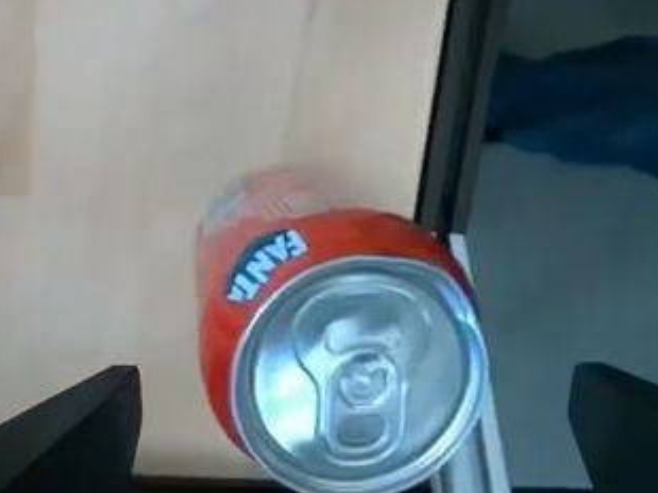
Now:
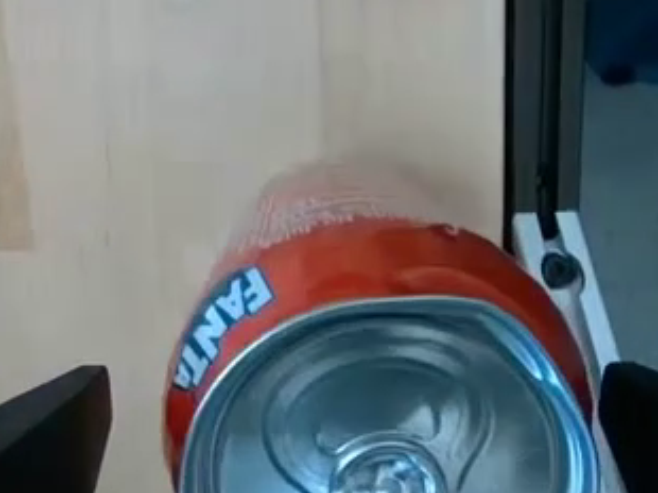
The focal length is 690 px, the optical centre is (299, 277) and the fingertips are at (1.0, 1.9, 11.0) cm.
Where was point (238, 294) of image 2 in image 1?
[282, 244]
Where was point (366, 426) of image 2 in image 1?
[356, 337]
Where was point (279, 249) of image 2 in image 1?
[308, 220]
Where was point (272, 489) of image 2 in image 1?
[291, 374]
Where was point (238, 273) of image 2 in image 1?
[279, 232]
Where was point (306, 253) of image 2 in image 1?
[329, 224]
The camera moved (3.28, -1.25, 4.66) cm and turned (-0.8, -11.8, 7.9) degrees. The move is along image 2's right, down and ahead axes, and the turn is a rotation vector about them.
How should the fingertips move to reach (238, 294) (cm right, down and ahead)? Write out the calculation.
Same point in image 1: (282, 244)
Lens distortion: small
With the camera's turn undone = (282, 244) rotated by (0.8, 11.8, -7.9) degrees = (420, 227)
Parallax in x = 420 - 238 = 182 px
Pixels from centre = 420 - 299 = 121 px
Depth = (focal length * move right - pixels from centre * move ahead) / parallax = (690 * 3.28 - 121 * 4.66) / 182 = (2263.2 - 563.86) / 182 = 1699.34 / 182 = 9.3 cm
Right of the camera = (x - centre x) * depth / focal length = (238 - 299) * 9.3 / 690 = -0.8 cm
Down from the camera = (y - centre y) * depth / focal length = (294 - 277) * 9.3 / 690 = 0.2 cm
From the fingertips = (right, down, depth) - fingertips = (-0.8, 0.2, 9.3) - (1.0, 1.9, 11.0) = (-1.8, -1.7, -1.7) cm
Between the fingers? no
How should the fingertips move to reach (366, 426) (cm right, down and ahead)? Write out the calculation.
Same point in image 1: (356, 337)
Lens distortion: small
With the camera's turn undone = (356, 337) rotated by (0.8, 11.8, -7.9) degrees = (511, 311)
Parallax in x = 511 - 366 = 145 px
Pixels from centre = 511 - 299 = 212 px
Depth = (focal length * move right - pixels from centre * move ahead) / parallax = (690 * 3.28 - 212 * 4.66) / 145 = (2263.2 - 987.92) / 145 = 1275.28 / 145 = 8.8 cm
Right of the camera = (x - centre x) * depth / focal length = (366 - 299) * 8.8 / 690 = 0.9 cm
Down from the camera = (y - centre y) * depth / focal length = (426 - 277) * 8.8 / 690 = 1.9 cm
From the fingertips = (right, down, depth) - fingertips = (0.9, 1.9, 8.8) - (1.0, 1.9, 11.0) = (-0.1, 0.0, -2.2) cm
Between the fingers? yes
